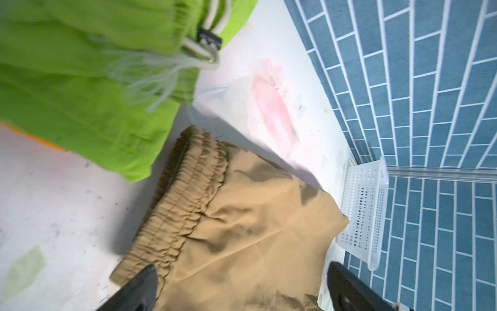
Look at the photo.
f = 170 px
Calculate the tool-frame translation, excluding approach, that aligns the gripper with the lime green shorts located at <80, 80>.
A) 9.5 centimeters right, 8.4 centimeters down
B) 9.5 centimeters left, 8.4 centimeters up
C) 9.5 centimeters right, 8.4 centimeters up
D) 9.5 centimeters left, 8.4 centimeters down
B) 9.5 centimeters left, 8.4 centimeters up

How far must I push the gripper forward so the fingertips line up with the lime green shorts located at <80, 80>?
A) 9.6 centimeters
B) 17.5 centimeters
C) 5.3 centimeters
D) 2.9 centimeters
C) 5.3 centimeters

